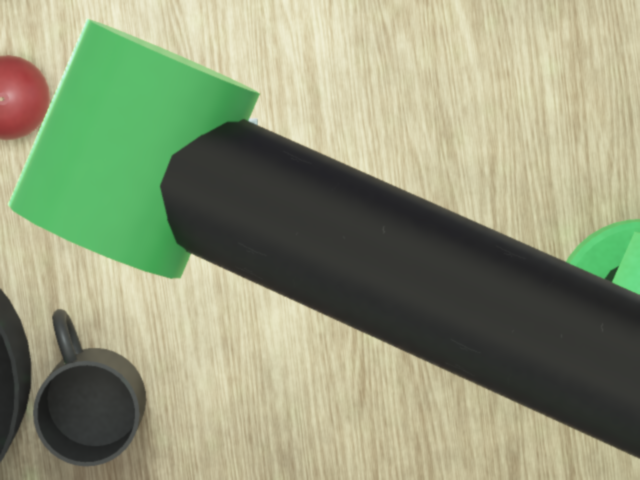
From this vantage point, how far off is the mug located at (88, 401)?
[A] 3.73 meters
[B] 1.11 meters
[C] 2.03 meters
C
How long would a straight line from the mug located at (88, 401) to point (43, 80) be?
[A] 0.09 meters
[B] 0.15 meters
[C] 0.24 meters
C
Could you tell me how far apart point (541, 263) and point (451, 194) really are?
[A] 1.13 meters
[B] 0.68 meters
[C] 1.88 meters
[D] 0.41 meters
B
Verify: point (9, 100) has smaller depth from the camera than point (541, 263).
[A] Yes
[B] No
B
